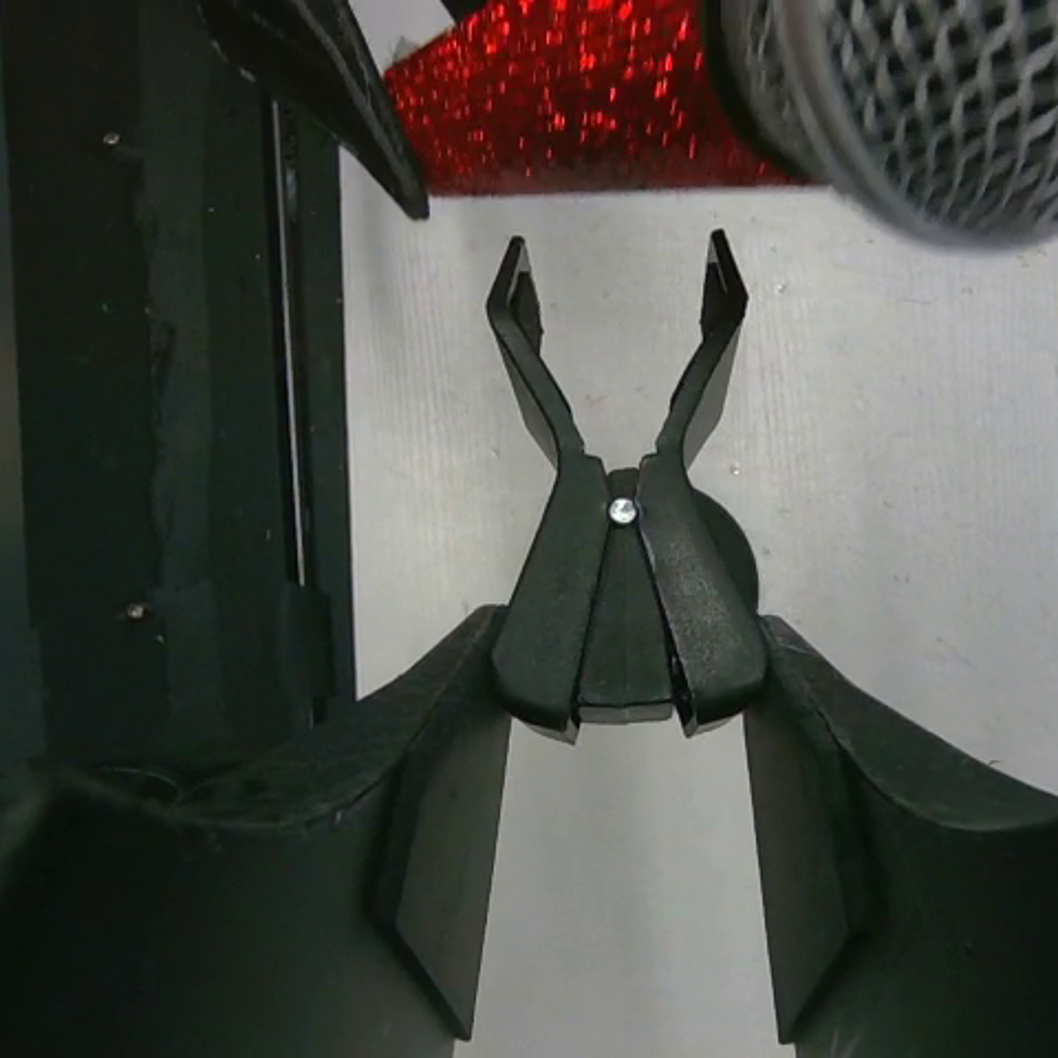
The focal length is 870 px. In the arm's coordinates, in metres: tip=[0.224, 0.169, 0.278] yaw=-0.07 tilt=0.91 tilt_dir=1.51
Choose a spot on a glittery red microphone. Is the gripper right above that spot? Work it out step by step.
Glittery red microphone: at (541, 98)
Where the gripper would land: (628, 635)
Offset right in the picture ≈ -0.019 m
Offset up in the picture ≈ 0.107 m
Picture right, in the arm's axes = (cos(yaw), sin(yaw)) = (cos(-0.07), sin(-0.07)) = (0.998, -0.070)
Picture up, in the arm's axes = (-sin(yaw), cos(yaw)) = (0.070, 0.998)
Move = offset right · picture right + offset up · picture up = -0.019 · (0.998, -0.070) + 0.107 · (0.070, 0.998) = (-0.011, 0.108) m
Target = tip + move = (0.224, 0.169) + (-0.011, 0.108) = (0.213, 0.277) m
Distance to move = √((-0.011)² + 0.108²) = 0.109 m
Lined up (within 0.02 m)? 0.109 ≥ 0.02, so no
